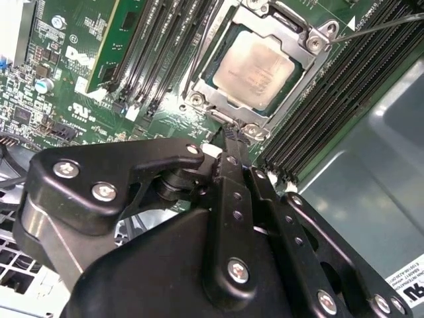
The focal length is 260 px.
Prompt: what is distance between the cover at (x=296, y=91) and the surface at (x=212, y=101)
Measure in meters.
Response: 0.059 m.

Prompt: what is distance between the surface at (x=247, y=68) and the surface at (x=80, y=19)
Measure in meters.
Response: 0.109 m.

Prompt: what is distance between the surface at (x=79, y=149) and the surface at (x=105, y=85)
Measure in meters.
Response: 0.102 m.

